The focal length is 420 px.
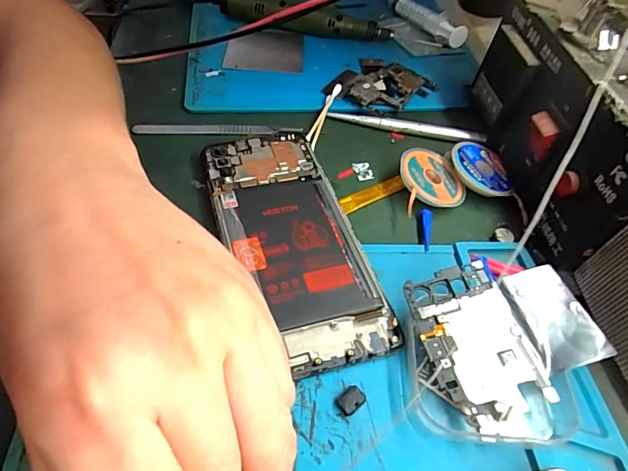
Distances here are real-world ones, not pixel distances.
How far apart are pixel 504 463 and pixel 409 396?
0.04 m

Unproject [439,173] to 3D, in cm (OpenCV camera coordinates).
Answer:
(7.8, -4.0, 27.3)

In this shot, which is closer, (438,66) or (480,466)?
(480,466)

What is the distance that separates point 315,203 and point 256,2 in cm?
23.8

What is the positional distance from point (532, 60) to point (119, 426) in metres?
0.27

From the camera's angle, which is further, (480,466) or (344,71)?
(344,71)

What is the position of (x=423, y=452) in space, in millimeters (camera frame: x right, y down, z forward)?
(44, 89, 179)

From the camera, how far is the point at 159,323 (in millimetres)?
99

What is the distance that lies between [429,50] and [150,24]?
0.26 meters

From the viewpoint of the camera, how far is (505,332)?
0.642 ft

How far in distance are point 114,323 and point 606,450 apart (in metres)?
0.20

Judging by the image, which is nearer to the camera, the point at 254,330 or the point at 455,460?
the point at 254,330

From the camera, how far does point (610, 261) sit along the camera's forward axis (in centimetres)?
21.4

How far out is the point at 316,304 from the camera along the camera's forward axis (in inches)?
8.13

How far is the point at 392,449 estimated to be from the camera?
0.18m

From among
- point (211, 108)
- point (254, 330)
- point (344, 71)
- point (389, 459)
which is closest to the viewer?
point (254, 330)

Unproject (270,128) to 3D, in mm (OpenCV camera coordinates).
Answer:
(-32, -78, 301)

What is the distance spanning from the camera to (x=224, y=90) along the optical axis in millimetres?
324

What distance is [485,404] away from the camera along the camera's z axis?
0.18 meters

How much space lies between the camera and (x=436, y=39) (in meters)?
0.38

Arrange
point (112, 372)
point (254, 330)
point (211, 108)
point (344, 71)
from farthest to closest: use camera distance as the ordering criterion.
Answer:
point (344, 71), point (211, 108), point (254, 330), point (112, 372)

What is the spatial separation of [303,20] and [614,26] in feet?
0.77

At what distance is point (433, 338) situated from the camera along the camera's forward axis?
0.636 ft
